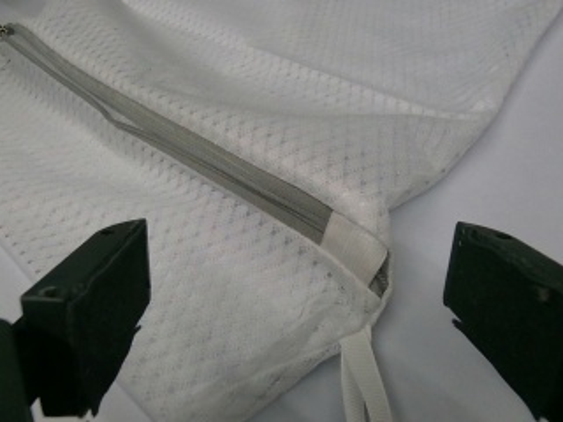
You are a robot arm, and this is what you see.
- Measure the straight-line distance from the spot at pixel (500, 152) to the spot at pixel (442, 264). Measure in cm.
- 7.3 centimeters.
- Measure the straight-line distance from the spot at pixel (76, 255) to the spot at pixel (141, 102). Measure in cm.
- 11.9 centimeters.
- Measure the straight-line distance from the spot at pixel (380, 245) to the spot at pixel (37, 129). Measure in cm.
- 19.3 centimeters.
- What's the depth to the spot at pixel (37, 129), in cm?
- 20.4 centimeters.
- Along the viewing direction, how far away is the spot at pixel (141, 102), in cm?
- 17.4 centimeters.
- Is it the spot at pixel (500, 152) or the spot at pixel (380, 245) that's closer to the camera?
- The spot at pixel (380, 245).
